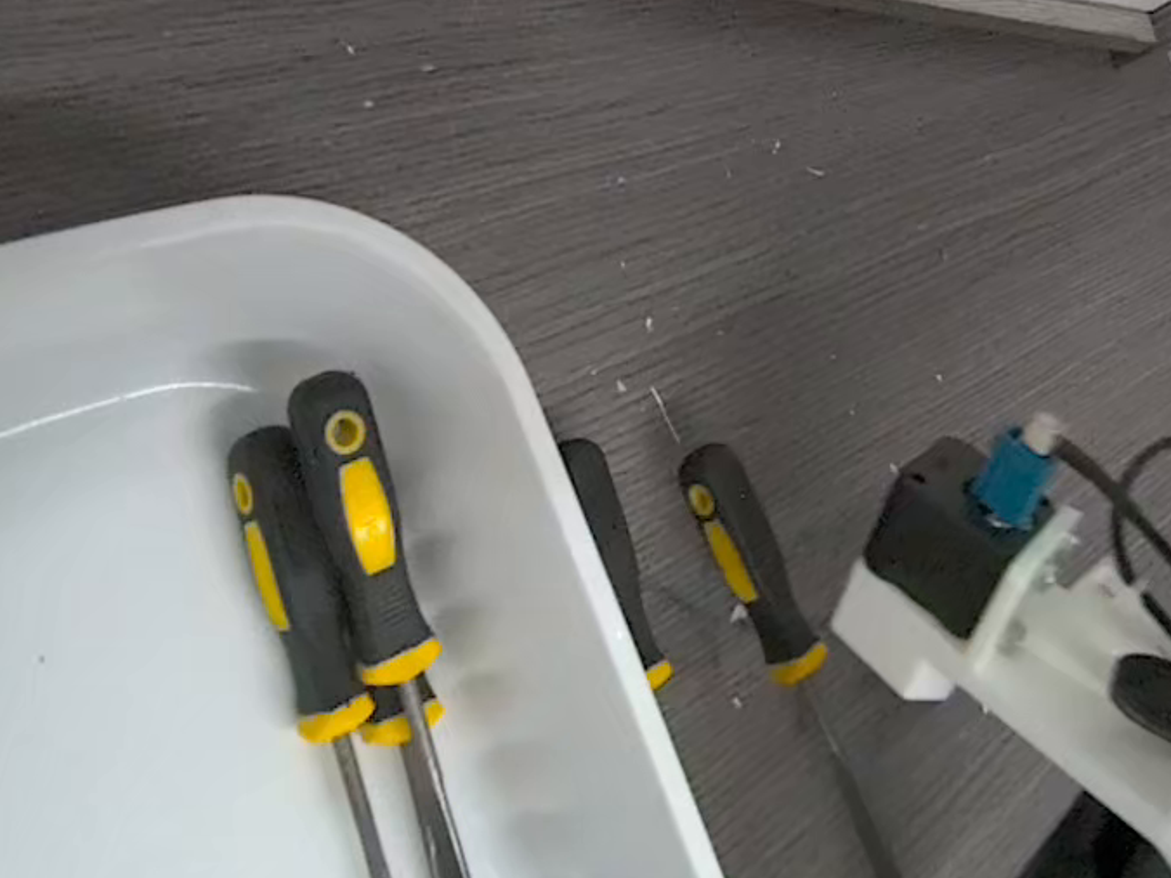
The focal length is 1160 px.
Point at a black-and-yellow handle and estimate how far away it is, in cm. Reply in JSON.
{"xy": [712, 472], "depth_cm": 32.1}
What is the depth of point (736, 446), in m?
0.347
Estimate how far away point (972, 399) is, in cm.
41.9
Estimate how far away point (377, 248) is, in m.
0.212
